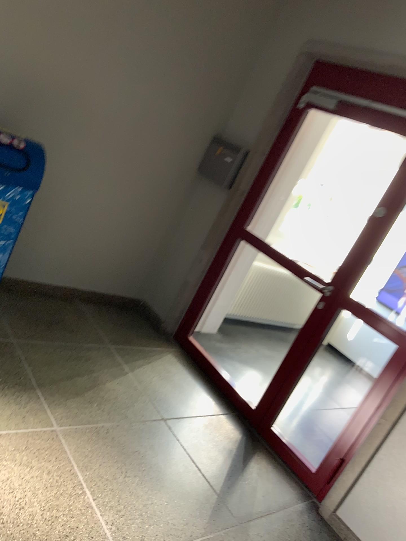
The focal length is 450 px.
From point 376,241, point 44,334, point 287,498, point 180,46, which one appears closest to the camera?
point 287,498

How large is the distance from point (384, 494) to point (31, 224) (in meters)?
2.69

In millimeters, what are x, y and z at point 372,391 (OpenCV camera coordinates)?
(938, 681, 2523)

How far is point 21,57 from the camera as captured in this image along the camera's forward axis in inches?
103

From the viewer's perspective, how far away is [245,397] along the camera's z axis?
3828 millimetres

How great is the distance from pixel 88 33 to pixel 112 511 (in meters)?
2.61

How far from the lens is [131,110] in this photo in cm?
314

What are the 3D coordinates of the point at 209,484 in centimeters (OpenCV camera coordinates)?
(3, 110, 232)

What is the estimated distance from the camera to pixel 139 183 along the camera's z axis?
3.46 meters

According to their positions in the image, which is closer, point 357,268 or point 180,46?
point 357,268

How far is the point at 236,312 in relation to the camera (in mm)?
4641

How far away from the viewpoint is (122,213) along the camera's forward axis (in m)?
3.51

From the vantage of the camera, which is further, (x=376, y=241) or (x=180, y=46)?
(x=180, y=46)

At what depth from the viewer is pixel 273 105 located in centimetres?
329

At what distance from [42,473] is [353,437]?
5.35ft

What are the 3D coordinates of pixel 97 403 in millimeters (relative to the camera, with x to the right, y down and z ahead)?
(-585, 739, 2480)

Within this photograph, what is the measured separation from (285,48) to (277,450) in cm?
283

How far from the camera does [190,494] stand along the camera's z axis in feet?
7.17

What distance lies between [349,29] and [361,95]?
50cm

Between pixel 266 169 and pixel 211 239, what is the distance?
68cm

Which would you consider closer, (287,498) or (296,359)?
(287,498)

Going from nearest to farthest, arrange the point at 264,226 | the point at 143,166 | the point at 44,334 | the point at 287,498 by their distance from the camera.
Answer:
the point at 287,498
the point at 44,334
the point at 143,166
the point at 264,226

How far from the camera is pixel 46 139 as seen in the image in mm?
2906
